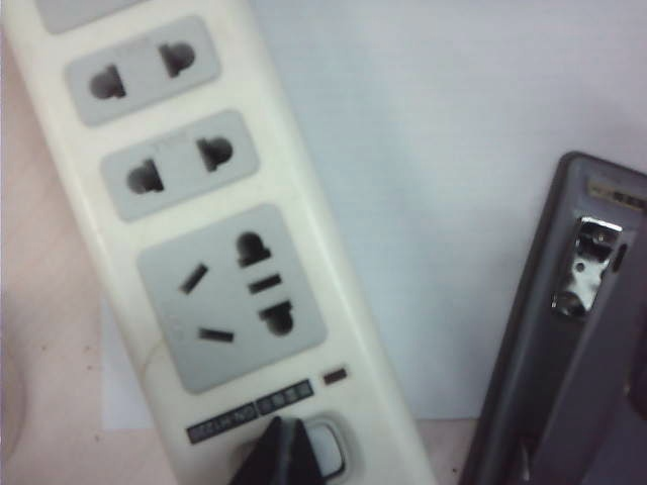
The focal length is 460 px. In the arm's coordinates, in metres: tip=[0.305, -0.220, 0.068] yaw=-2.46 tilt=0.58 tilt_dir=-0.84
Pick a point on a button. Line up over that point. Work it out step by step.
Button: at (327, 449)
Going straight down, the gripper lands at: (291, 416)
Gap right in the picture: about 0.007 m
Gap up in the picture: about -0.007 m
Picture right, in the arm's axes = (cos(yaw), sin(yaw)) = (cos(-2.46), sin(-2.46)) = (-0.777, -0.630)
Picture up, in the arm's axes = (-sin(yaw), cos(yaw)) = (0.630, -0.777)
Move = gap right * picture right + gap up * picture up = 0.007 * (-0.777, -0.630) + (-0.007) * (0.630, -0.777) = (-0.010, 0.001) m
New position = tip + move = (0.305, -0.220) + (-0.010, 0.001) = (0.295, -0.219) m
Length of the move = sqrt((-0.010)^2 + 0.001^2) = 0.010 m
Lined up to begin with (within 0.02 m)? 0.010 < 0.02, so yes
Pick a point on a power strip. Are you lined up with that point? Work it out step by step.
Power strip: at (169, 126)
Going straight down, the gripper lands at: (291, 416)
Gap right in the picture: about -0.029 m
Gap up in the picture: about 0.064 m
Picture right, in the arm's axes = (cos(yaw), sin(yaw)) = (cos(-2.46), sin(-2.46)) = (-0.777, -0.630)
Picture up, in the arm's axes = (-sin(yaw), cos(yaw)) = (0.630, -0.777)
Move = gap right * picture right + gap up * picture up = -0.029 * (-0.777, -0.630) + 0.064 * (0.630, -0.777) = (0.063, -0.031) m
New position = tip + move = (0.305, -0.220) + (0.063, -0.031) = (0.368, -0.251) m
Length of the move = sqrt(0.063^2 + (-0.031)^2) = 0.070 m
Lined up (within 0.02 m)? 0.070 >= 0.02, so no
